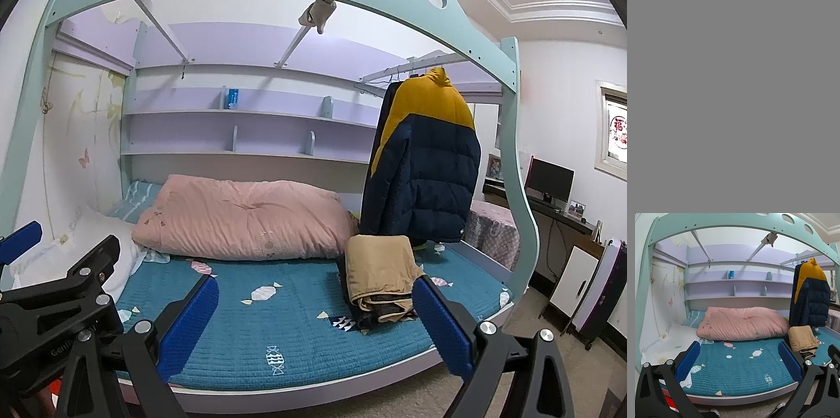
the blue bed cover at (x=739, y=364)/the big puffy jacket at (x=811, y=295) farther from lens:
The big puffy jacket.
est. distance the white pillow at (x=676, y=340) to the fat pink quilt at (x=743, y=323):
27 inches.
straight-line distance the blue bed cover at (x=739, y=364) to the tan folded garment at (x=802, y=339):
21 inches.
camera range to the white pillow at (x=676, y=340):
29 inches.
